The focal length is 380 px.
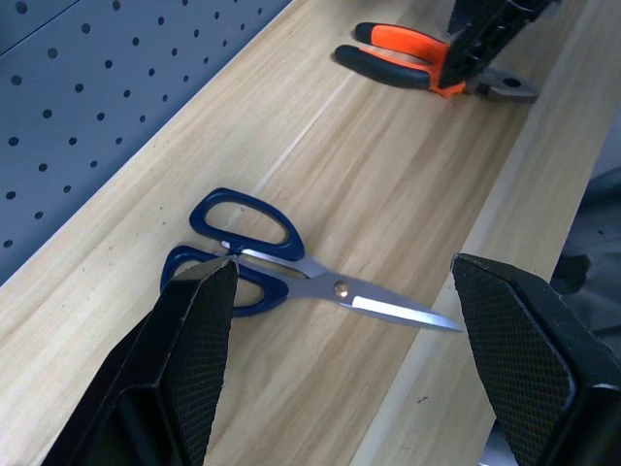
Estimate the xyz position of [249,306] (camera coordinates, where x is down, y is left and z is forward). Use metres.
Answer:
(0.042, 0.035, 0.224)

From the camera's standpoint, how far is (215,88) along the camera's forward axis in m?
0.311

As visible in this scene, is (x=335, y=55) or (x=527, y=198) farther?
(x=335, y=55)

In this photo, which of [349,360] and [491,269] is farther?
[349,360]

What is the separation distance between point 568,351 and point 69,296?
263mm

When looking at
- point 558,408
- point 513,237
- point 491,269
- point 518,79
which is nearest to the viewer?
point 558,408

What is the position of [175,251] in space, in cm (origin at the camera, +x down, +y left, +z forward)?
(1.1, 8.4, 23.9)

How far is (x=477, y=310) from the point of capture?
90 mm

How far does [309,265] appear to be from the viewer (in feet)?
0.775

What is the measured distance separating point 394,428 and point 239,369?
8.9 centimetres

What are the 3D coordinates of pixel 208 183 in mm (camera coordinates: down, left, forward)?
(-36, 72, 271)

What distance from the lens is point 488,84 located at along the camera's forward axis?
0.280 meters

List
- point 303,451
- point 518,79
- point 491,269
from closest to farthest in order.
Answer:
1. point 491,269
2. point 303,451
3. point 518,79

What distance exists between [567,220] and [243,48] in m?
0.299

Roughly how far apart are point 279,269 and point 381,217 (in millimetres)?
75

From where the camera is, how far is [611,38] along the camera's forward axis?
31.4cm

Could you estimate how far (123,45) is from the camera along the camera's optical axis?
25.2 cm

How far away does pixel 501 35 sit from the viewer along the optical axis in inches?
9.23

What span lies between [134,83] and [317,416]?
257mm

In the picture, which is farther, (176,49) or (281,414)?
(176,49)

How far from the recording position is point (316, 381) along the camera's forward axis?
21.0 centimetres

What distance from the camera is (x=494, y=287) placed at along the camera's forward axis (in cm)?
8.2

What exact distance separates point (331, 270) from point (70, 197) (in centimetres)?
20.1
